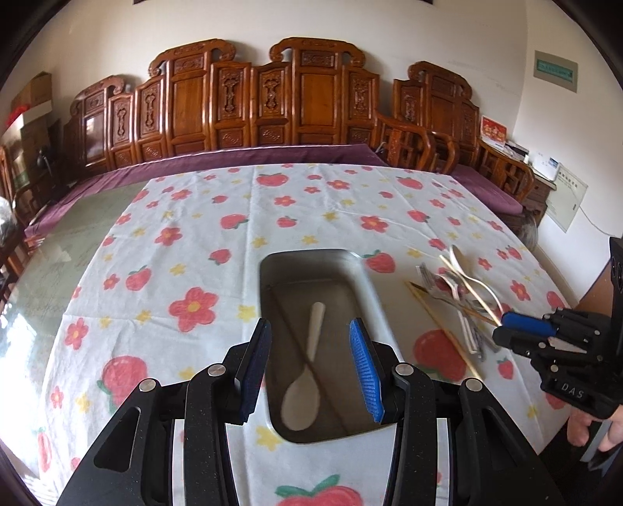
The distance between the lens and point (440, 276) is 35 centimetres.
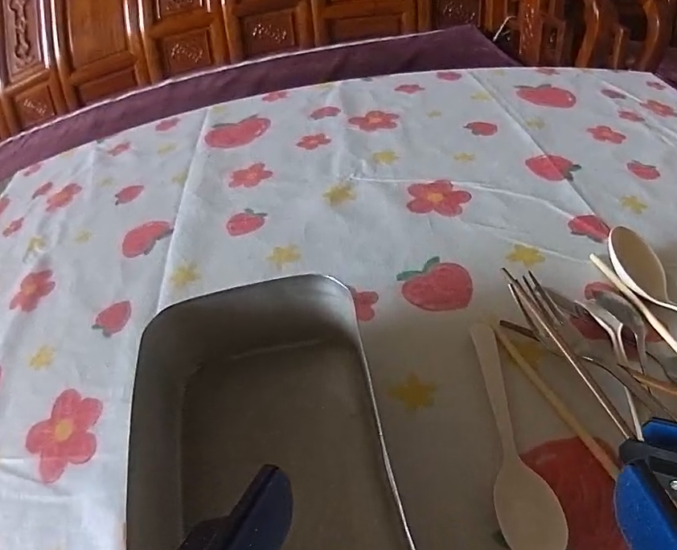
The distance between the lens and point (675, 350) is 24 centimetres.
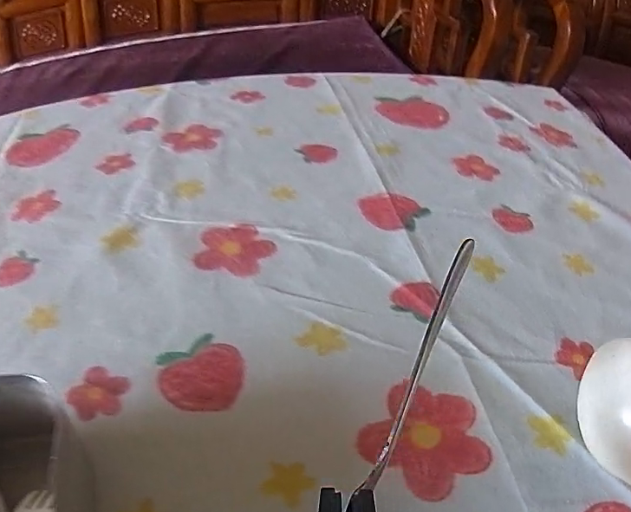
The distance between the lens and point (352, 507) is 11 centimetres.
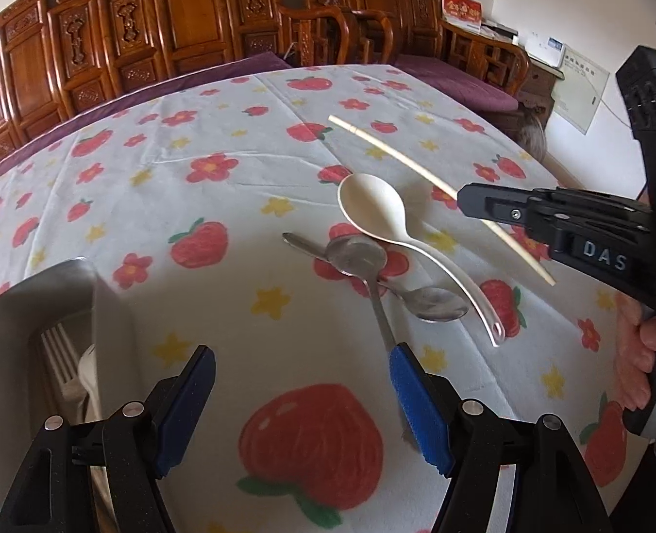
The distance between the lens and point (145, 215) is 24 centimetres.
